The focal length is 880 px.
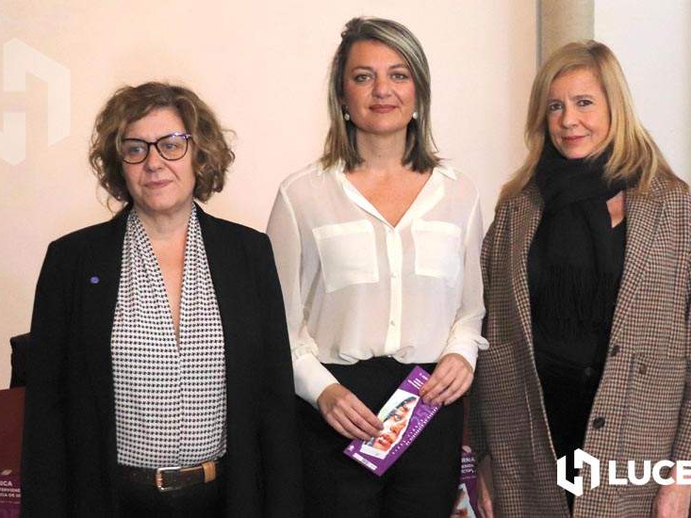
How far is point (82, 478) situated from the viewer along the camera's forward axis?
1.82 meters

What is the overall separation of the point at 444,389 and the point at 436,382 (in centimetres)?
3

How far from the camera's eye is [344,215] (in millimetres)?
2092

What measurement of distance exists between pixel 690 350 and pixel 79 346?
1410mm

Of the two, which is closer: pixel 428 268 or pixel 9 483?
pixel 428 268

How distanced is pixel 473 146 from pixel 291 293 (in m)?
3.33

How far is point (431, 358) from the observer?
2103 millimetres

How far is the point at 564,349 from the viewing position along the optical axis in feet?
6.96

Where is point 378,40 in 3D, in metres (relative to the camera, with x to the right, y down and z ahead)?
(0.08, -0.53, 2.10)

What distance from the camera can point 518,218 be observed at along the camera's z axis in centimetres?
227

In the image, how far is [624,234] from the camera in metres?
2.14

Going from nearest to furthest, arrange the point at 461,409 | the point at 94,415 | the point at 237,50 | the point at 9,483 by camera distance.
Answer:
the point at 94,415
the point at 461,409
the point at 9,483
the point at 237,50

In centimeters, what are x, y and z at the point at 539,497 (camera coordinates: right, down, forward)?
(49, 60, 217)

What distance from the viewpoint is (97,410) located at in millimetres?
1821

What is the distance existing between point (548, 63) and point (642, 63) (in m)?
3.18

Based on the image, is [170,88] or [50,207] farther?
[50,207]

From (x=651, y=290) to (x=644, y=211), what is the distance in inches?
7.8

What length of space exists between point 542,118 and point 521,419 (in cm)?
78

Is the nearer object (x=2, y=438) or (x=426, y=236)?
(x=426, y=236)

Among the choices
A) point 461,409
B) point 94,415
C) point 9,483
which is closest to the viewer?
point 94,415

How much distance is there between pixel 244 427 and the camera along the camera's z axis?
6.15 feet

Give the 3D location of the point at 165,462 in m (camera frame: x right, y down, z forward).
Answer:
(-0.37, 0.42, 1.84)

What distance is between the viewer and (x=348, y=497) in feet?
6.63
